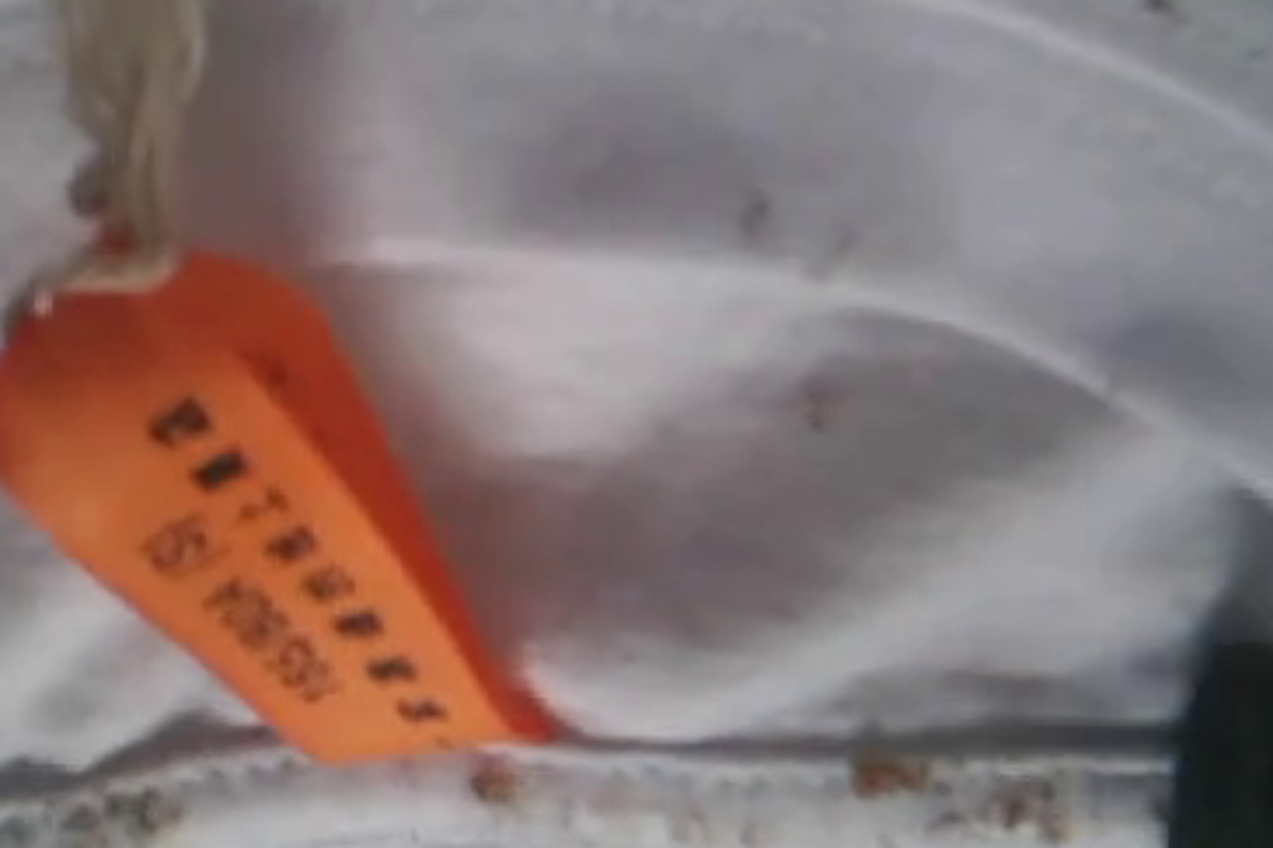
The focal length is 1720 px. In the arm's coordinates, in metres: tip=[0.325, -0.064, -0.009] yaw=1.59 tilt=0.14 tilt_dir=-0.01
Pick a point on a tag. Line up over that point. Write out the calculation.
Tag: pixel (259, 521)
Going straight down, the gripper lands at: (516, 778)
Error right in the picture ~ -0.014 m
Error up in the picture ~ 0.031 m
Picture right, in the arm's axes = (cos(yaw), sin(yaw)) = (cos(1.59), sin(1.59)) = (-0.019, 1.000)
Picture up, in the arm's axes = (-sin(yaw), cos(yaw)) = (-1.000, -0.019)
Move = error right * picture right + error up * picture up = -0.014 * (-0.019, 1.000) + 0.031 * (-1.000, -0.019) = (-0.031, -0.015) m
Target = tip + move = (0.325, -0.064) + (-0.031, -0.015) = (0.294, -0.079) m
Length of the move = sqrt((-0.031)**2 + (-0.015)**2) = 0.034 m
Lined up to begin with (within 0.02 m)? 0.034 >= 0.02, so no
